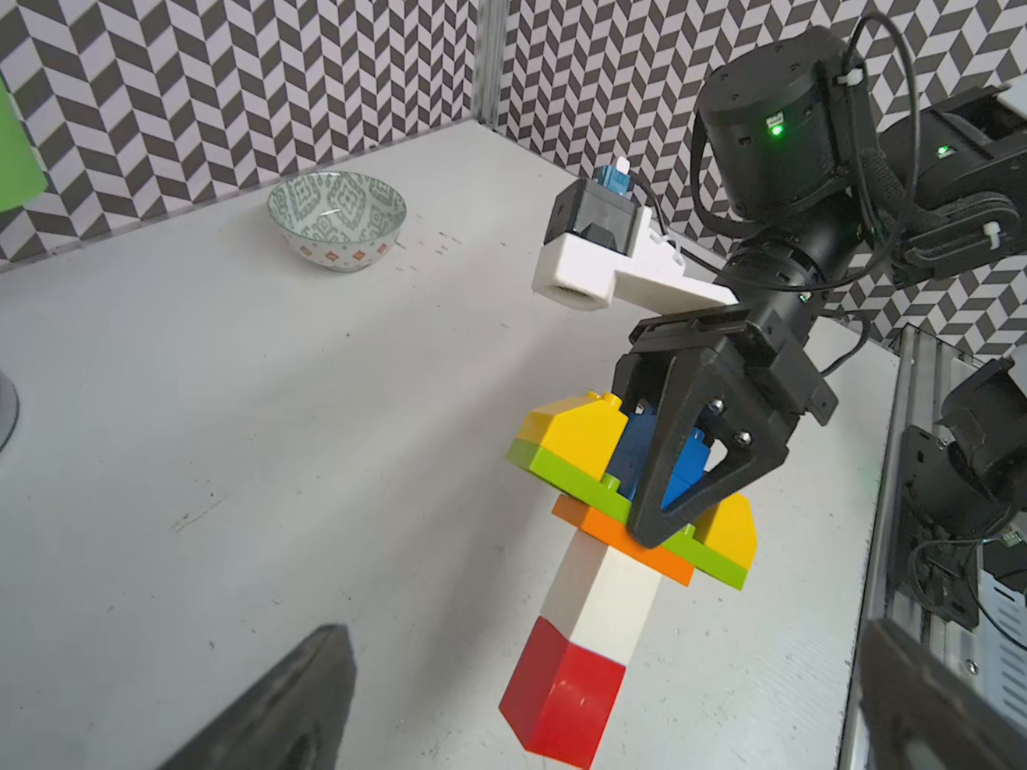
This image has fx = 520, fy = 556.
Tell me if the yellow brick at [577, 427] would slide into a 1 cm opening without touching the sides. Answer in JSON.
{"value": false}
